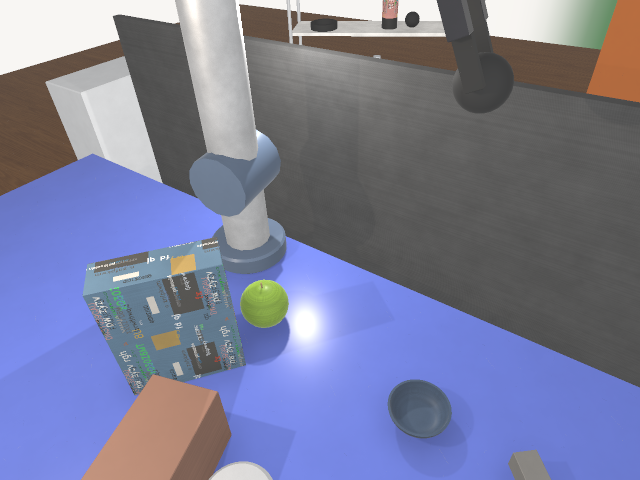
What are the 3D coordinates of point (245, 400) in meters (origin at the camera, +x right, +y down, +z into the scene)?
(-0.103, 0.221, 0.624)

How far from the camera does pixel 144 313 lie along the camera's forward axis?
1.812ft

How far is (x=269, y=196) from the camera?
1.17 m

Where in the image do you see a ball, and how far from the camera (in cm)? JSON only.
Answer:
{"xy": [493, 88], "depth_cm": 48.9}

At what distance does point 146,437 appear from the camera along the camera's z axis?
1.583 ft

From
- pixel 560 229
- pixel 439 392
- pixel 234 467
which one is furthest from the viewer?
pixel 560 229

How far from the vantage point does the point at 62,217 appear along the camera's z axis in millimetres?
989

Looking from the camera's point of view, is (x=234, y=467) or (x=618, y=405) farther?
(x=618, y=405)

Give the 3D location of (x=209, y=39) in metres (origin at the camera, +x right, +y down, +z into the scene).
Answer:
(-0.146, -0.264, 0.595)

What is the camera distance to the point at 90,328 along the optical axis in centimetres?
73.6

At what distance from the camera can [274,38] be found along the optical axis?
15.009 ft

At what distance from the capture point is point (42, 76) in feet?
12.87

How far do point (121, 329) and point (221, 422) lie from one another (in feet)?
0.55

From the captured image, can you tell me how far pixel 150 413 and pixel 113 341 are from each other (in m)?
0.11

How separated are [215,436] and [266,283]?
239 mm

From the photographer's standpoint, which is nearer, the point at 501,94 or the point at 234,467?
the point at 234,467

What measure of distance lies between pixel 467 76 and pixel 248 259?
47.8 cm

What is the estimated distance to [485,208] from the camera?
2.688 feet
